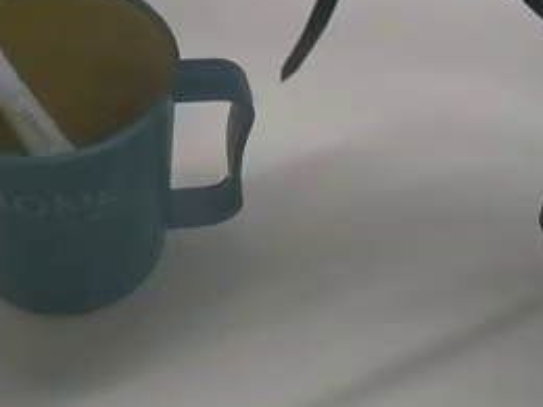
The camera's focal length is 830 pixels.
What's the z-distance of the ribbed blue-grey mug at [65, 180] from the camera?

23.0 centimetres, roughly.

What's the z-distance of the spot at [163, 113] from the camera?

23.7 centimetres, roughly.

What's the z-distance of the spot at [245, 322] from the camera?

29.0 centimetres, roughly.

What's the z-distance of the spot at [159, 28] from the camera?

24.9 centimetres, roughly.

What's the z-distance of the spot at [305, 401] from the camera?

27.6 centimetres, roughly.

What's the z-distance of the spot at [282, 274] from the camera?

30.2 centimetres, roughly.

